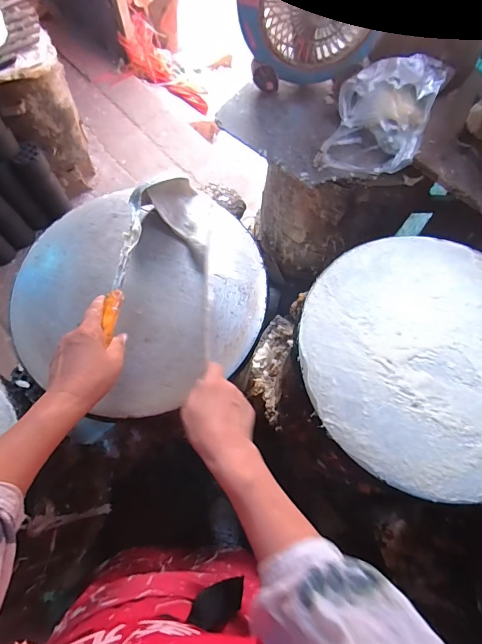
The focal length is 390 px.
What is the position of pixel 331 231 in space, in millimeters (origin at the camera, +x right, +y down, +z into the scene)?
(198, -196, 846)

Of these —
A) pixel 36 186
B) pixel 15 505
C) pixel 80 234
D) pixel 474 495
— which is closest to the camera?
pixel 15 505

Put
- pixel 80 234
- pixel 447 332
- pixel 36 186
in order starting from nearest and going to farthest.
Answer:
pixel 447 332 → pixel 80 234 → pixel 36 186

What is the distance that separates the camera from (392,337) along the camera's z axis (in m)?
0.541

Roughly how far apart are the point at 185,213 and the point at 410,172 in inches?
15.49

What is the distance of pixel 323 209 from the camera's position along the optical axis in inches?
29.69

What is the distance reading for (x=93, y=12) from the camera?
1918mm

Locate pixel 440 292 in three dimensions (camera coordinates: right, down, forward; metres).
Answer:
(0.290, -0.043, 0.566)

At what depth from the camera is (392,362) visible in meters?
0.528

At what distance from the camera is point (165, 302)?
1.852 ft

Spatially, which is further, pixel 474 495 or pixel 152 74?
pixel 152 74

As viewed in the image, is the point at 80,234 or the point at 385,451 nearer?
the point at 385,451

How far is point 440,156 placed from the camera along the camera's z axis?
0.671m

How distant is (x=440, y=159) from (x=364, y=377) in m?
0.418

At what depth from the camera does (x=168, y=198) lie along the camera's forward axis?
61.8 centimetres

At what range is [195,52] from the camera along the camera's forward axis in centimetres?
227.6

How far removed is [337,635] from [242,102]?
0.779m

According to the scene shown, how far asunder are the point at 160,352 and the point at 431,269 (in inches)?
16.51

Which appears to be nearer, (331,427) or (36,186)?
(331,427)

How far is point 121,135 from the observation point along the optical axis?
6.289 feet

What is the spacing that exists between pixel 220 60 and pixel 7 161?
159.2 cm

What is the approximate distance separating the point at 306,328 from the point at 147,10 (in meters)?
2.143

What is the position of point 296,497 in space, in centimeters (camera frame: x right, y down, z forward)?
(18.5, 59.0, 130.9)
